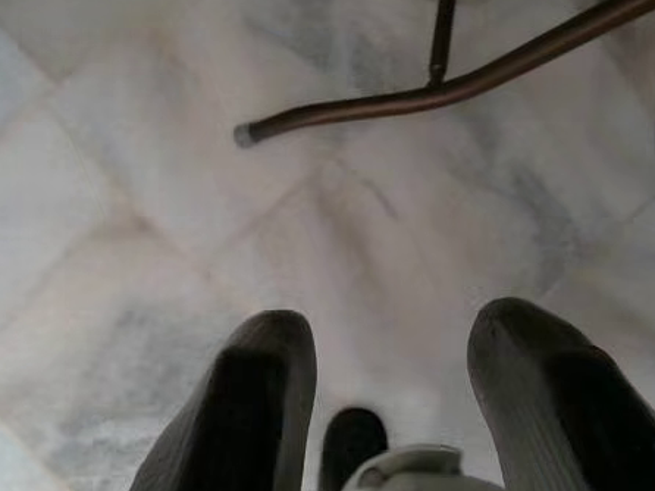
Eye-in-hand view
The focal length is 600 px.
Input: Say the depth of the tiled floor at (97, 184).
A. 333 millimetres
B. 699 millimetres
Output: B
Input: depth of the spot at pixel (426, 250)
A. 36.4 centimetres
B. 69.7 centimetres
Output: B
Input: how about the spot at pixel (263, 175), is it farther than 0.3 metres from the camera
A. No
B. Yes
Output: B
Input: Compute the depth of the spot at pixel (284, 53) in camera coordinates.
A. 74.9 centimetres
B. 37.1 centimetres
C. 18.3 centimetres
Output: A
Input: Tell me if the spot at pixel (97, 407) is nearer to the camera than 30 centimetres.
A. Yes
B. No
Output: B
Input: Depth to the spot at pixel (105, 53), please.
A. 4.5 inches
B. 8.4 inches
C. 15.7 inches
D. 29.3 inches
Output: D
